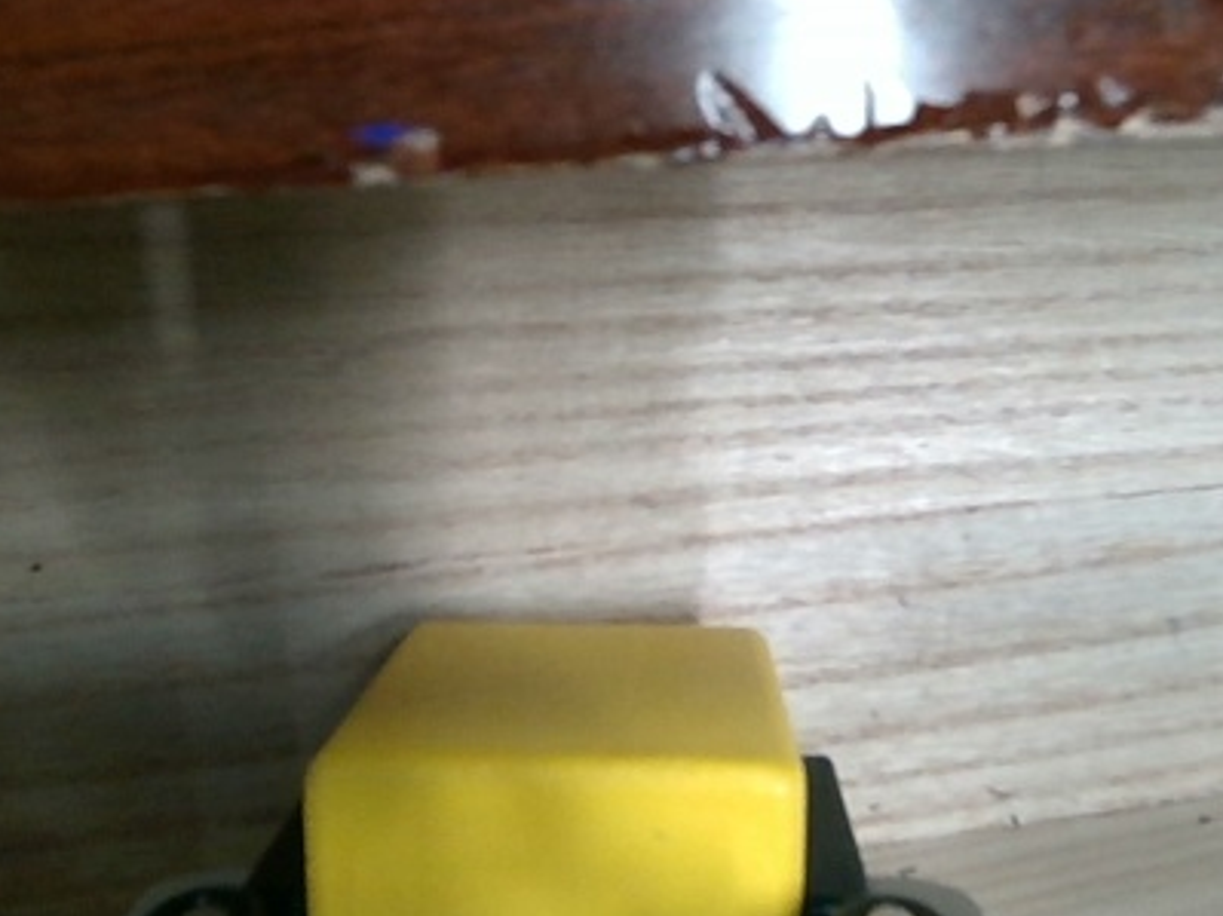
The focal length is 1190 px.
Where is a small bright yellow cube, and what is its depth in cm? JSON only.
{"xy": [553, 810], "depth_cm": 12.2}
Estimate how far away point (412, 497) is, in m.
0.173
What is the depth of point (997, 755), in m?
0.196
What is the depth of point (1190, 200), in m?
0.185
